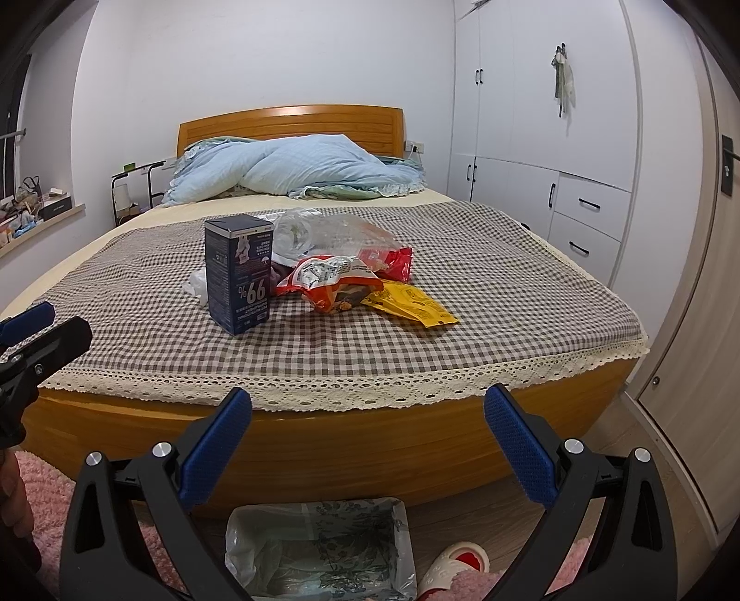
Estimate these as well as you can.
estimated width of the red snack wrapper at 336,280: 7 cm
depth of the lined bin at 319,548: 40 cm
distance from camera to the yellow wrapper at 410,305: 38 cm
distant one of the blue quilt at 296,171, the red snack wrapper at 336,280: the blue quilt
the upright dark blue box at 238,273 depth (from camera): 29 cm
